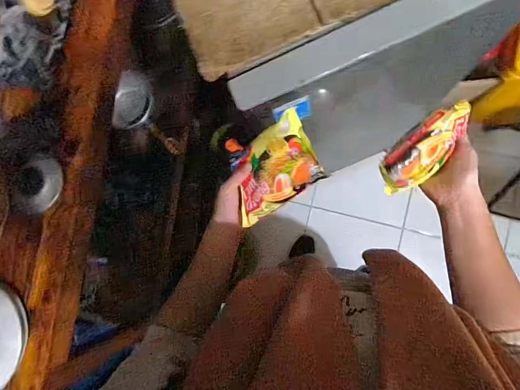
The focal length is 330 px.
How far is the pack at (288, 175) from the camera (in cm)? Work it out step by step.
Edge pixels: (242, 224), (323, 168)
True span ≈ 13.4 cm
Span in pixels = √((323 − 242)² + (224 − 168)²) = 98 px
Depth = focal length × true span / span in pixels = 330 × 13.4 / 98 = 45.1 cm
